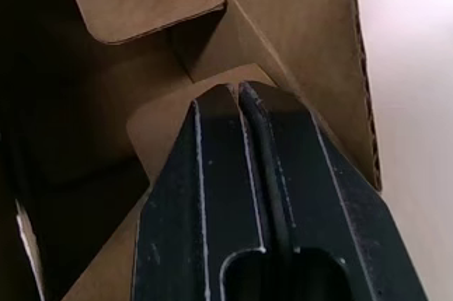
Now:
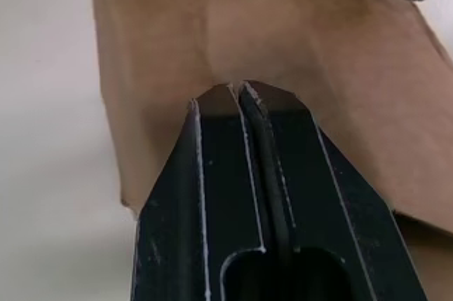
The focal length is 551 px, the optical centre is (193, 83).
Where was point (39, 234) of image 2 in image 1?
out of view
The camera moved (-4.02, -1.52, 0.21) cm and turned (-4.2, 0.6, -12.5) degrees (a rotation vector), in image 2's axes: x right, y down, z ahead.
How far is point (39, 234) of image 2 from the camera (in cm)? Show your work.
In image 1: out of view, so can't triangulate
Depth ≈ 14.0 cm
